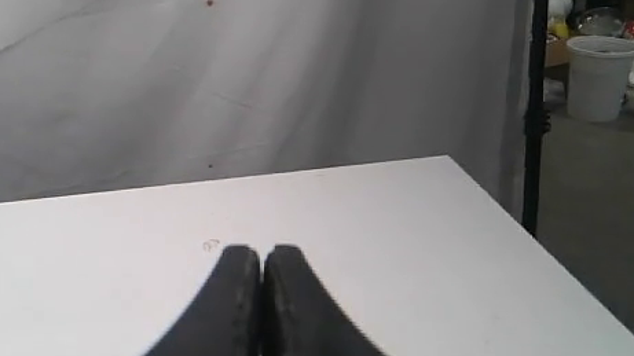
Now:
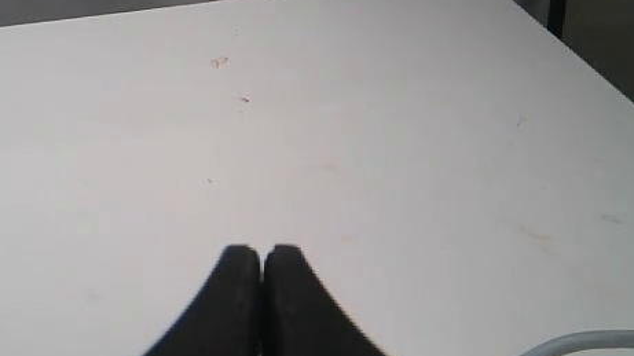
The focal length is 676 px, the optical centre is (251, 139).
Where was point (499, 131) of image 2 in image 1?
[476, 330]
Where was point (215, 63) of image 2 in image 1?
[206, 247]
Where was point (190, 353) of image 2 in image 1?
on the gripper
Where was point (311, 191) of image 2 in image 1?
out of view
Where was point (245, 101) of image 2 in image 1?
hidden
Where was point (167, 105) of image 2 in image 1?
[159, 291]
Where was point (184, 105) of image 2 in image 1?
[176, 291]
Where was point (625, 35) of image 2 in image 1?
[602, 199]
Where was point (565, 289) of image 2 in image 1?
out of view
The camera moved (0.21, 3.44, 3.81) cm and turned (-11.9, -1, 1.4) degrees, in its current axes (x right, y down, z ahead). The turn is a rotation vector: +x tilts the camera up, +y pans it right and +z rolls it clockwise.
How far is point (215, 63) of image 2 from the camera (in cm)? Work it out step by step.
In image 1: (206, 247)
Lens distortion: small
Without the rotation = (206, 247) rotated by (11.9, 1, -1.4) degrees = (219, 107)
Disparity in y = 107 - 63 = 44 px
Pixels from centre = 107 - 139 = -32 px
Depth = (focal length * move down - pixels from centre * move ahead) / disparity = (676 * 3.44 - (-32) * 3.81) / 44 = (2325.44 - (-121.92)) / 44 = 2447.36 / 44 = 55.6 cm
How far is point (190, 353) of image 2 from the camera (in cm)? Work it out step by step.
In image 1: it moves with the camera, so can't triangulate
Depth ~ 7.9 cm
